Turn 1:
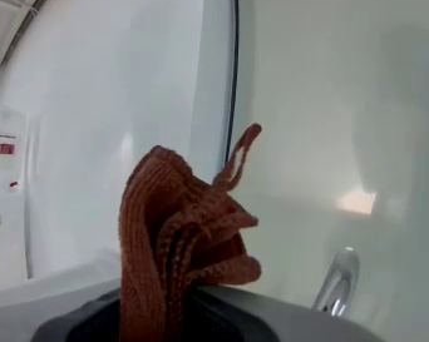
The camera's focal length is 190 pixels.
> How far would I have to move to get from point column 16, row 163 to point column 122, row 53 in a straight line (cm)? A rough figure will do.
85 centimetres
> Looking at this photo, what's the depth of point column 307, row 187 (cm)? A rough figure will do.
44 centimetres
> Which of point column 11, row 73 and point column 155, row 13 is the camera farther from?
point column 11, row 73
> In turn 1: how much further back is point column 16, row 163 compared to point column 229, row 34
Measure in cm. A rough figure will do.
13 centimetres
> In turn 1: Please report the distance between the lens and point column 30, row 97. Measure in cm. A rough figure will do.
80 centimetres
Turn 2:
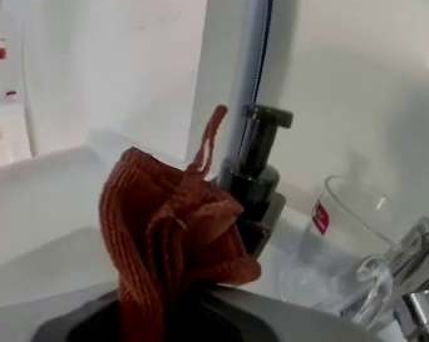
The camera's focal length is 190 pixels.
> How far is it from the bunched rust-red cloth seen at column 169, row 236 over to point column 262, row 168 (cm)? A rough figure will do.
11 centimetres
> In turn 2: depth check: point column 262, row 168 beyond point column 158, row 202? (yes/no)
yes
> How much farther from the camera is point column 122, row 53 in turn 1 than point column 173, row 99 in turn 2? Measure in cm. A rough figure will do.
21 centimetres
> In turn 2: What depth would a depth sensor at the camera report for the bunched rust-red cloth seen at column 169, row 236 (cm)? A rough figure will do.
8 centimetres
